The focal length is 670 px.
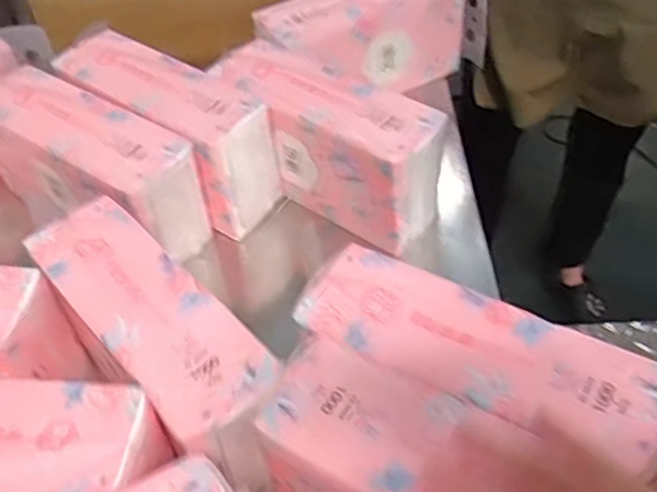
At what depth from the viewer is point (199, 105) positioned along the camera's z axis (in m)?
0.664

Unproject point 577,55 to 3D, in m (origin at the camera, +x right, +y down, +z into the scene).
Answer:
(0.364, -0.279, 0.999)

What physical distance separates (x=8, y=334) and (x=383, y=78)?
1.755ft

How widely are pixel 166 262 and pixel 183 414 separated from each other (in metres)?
0.141

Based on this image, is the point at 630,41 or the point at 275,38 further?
the point at 630,41

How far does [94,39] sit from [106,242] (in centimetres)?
31.8

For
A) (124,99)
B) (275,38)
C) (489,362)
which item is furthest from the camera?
(275,38)

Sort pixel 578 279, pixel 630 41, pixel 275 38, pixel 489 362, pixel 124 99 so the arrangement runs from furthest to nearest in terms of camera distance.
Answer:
pixel 578 279 > pixel 630 41 > pixel 275 38 > pixel 124 99 > pixel 489 362

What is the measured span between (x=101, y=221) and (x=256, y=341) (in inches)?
7.73

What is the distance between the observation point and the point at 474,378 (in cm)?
45.2

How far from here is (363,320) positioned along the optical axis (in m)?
0.489

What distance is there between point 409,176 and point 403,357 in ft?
0.707

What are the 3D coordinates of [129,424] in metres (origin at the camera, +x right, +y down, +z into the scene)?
(-0.135, 0.121, 0.448)

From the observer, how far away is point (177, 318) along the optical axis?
1.639 feet

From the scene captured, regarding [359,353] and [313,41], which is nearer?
[359,353]

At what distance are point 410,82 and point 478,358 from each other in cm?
51.4

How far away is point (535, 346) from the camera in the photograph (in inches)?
18.23

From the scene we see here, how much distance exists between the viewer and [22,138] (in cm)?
65.2

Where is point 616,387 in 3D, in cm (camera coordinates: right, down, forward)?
(18.7, 9.2, 44.0)

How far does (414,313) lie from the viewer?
0.491 m

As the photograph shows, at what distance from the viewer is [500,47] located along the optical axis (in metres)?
1.015

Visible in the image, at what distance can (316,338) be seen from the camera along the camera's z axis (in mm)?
484
